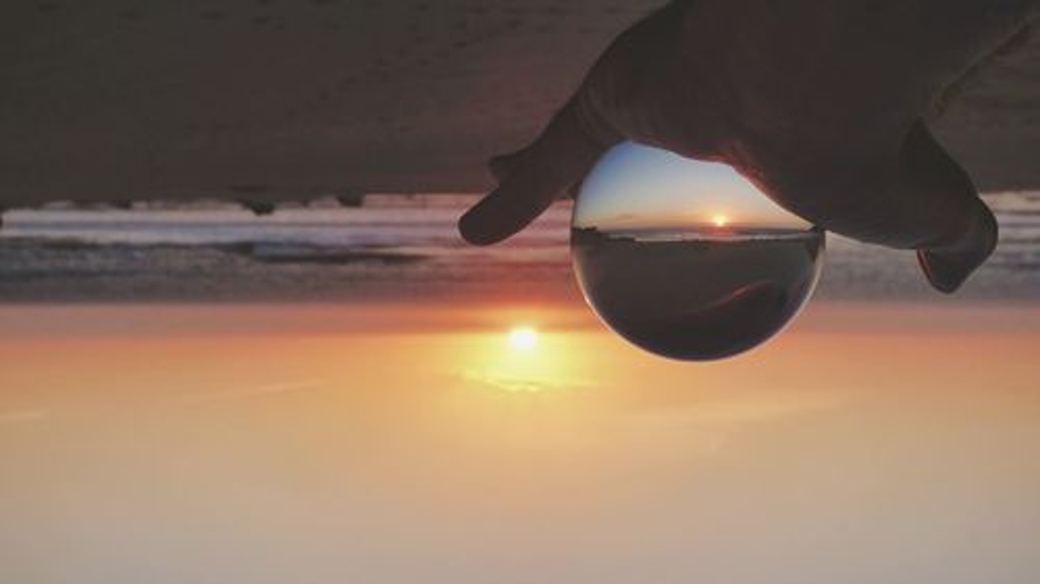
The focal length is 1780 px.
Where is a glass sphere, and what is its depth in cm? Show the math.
Position in the image: (689, 254)
Endpoints: (575, 206), (803, 302)
Apparent size = √((803 - 575)² + (302 - 206)²) = 247 px
Real size ≈ 7.8 cm
Depth = focal length × real size / apparent size = 1780 × 7.8 / 247 = 56.2 cm
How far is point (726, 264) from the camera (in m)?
0.548
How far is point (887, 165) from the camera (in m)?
0.452
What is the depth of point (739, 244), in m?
0.557
